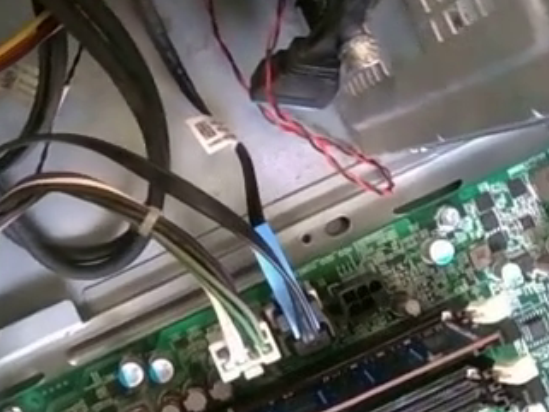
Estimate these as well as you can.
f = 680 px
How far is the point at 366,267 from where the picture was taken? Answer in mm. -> approx. 227 mm
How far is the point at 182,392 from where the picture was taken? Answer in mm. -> approx. 215 mm
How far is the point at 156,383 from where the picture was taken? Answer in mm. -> approx. 216 mm
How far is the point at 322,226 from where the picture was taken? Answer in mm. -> approx. 235 mm
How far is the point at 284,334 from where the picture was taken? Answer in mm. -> approx. 213 mm
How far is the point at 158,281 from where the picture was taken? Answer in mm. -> approx. 229 mm
